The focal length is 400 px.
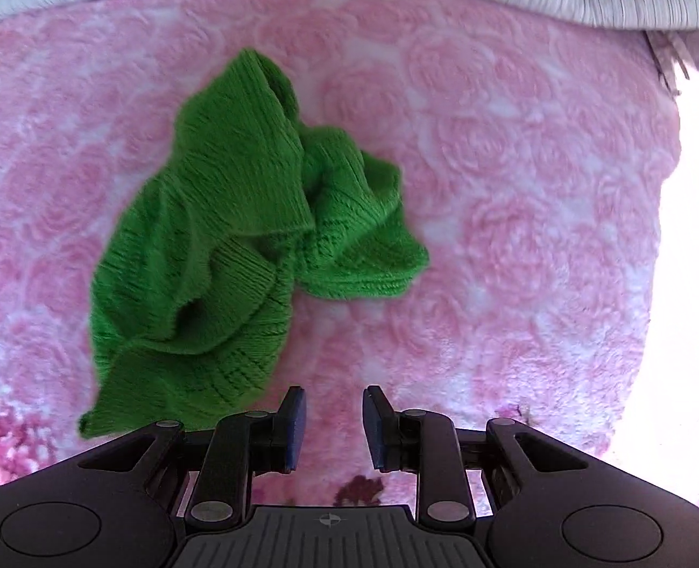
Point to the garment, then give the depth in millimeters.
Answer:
[232, 227], 243 millimeters

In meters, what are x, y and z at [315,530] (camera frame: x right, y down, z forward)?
(-0.005, 0.037, 0.053)

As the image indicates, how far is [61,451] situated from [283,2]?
641 millimetres

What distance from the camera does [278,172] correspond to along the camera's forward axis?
26.0 cm

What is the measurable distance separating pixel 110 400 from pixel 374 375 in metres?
0.216

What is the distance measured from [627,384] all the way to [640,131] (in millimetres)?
381

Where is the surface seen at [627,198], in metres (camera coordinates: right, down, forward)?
(0.355, -0.112, 0.415)

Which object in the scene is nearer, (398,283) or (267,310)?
(267,310)

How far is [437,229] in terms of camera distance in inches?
15.21

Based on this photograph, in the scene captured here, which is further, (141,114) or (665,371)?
(141,114)

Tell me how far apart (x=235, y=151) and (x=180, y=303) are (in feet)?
0.363

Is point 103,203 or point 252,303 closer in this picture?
point 252,303

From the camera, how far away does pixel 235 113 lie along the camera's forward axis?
0.259m

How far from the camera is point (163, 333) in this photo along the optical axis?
0.266 metres

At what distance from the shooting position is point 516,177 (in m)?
0.413

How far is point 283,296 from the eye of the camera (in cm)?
28.0

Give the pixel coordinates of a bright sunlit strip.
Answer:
(680, 303)

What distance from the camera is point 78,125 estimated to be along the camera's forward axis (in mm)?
412

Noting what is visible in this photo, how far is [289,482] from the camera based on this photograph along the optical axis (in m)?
0.298
